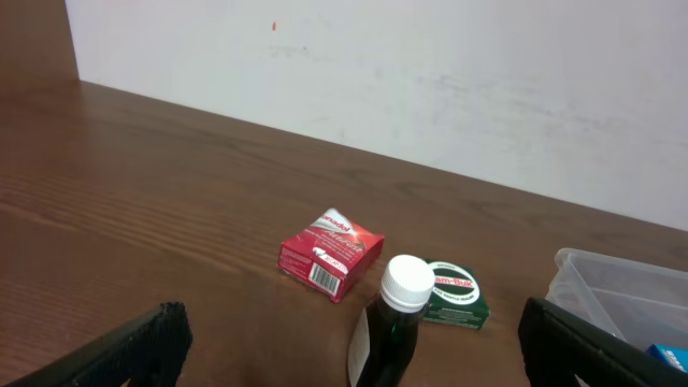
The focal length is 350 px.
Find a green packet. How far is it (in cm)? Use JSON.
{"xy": [457, 307], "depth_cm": 31.5}
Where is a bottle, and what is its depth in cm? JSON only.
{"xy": [385, 333], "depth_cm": 21.4}
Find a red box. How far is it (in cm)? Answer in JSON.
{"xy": [330, 253], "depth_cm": 31.9}
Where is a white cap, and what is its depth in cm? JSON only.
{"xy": [410, 275], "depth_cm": 20.4}
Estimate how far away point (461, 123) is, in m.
0.574
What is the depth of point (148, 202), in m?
0.385
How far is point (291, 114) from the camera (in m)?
0.611
